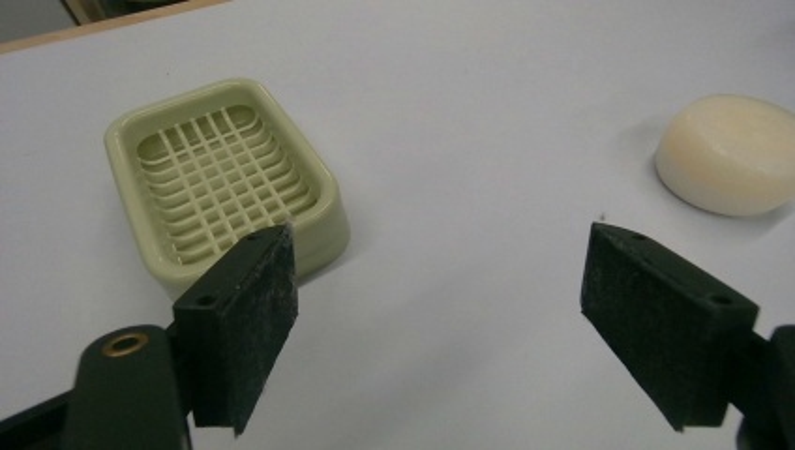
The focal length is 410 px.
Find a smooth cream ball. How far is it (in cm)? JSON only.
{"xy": [724, 156], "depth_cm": 19.4}
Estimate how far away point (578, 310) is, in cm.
18.0
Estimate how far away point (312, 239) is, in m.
0.177
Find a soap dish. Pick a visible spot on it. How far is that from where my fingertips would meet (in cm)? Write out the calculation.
Where the fingertips would meet: at (432, 252), depth ~ 11.4 cm
Soap dish: at (222, 175), depth ~ 20.6 cm
Ahead = object depth - fingertip depth = 20.6 - 11.4 = 9.2 cm
Right of the fingertips ~ -9.9 cm
Down from the fingertips ~ -3.3 cm
Distance = sqrt(ahead**2 + right**2 + down**2) = sqrt(9.2**2 + (-9.9)**2 + (-3.3)**2) = 13.9 cm
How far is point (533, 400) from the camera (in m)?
0.157
